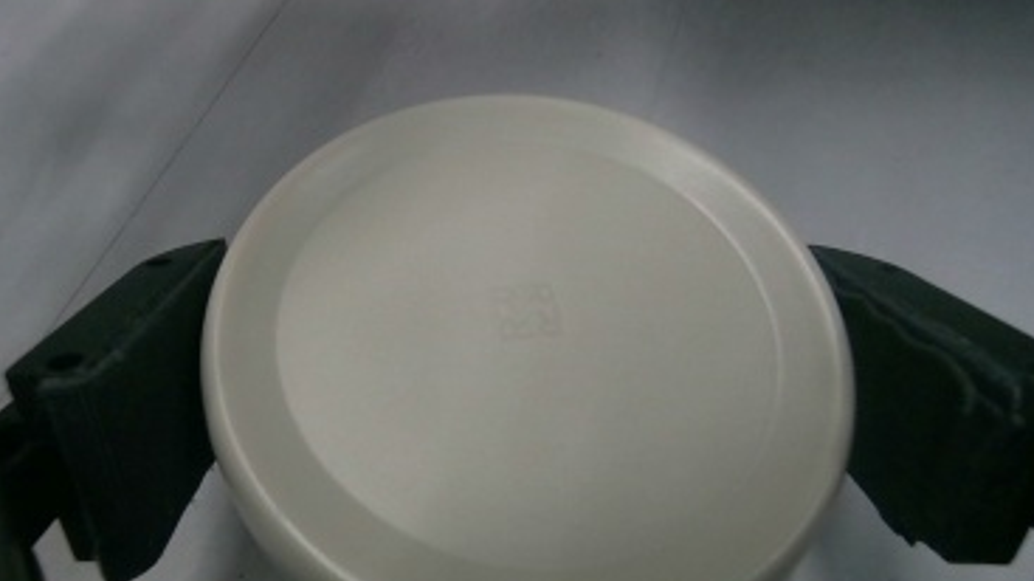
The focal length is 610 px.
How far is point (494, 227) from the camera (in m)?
0.086
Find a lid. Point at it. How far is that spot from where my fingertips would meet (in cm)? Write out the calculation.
Where the fingertips would meet: at (500, 303), depth ≈ 10.8 cm
Lid: at (528, 370), depth ≈ 7.7 cm
Ahead = object depth - fingertip depth = 7.7 - 10.8 = -3.1 cm
Right of the fingertips ≈ 0.2 cm
Down from the fingertips ≈ 1.0 cm
Distance = √(ahead² + right² + down²) = √((-3.1)² + 0.2² + 1.0²) = 3.3 cm
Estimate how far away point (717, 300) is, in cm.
8.1
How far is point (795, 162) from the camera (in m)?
0.130
